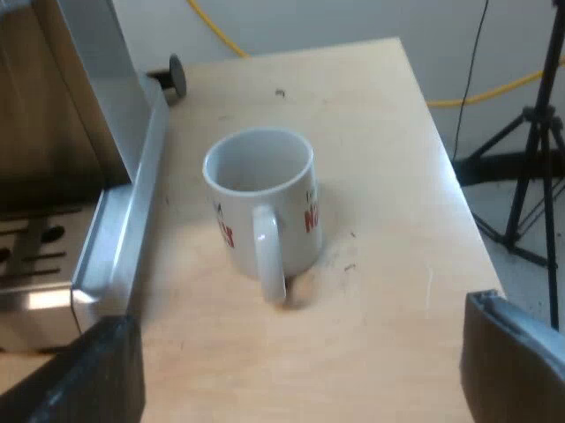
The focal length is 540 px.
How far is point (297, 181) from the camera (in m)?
0.368
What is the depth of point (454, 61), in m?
1.279
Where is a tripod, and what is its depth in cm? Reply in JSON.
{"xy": [534, 167], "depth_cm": 120.4}
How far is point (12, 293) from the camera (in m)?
0.372
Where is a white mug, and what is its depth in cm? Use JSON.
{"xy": [262, 203], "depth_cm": 36.4}
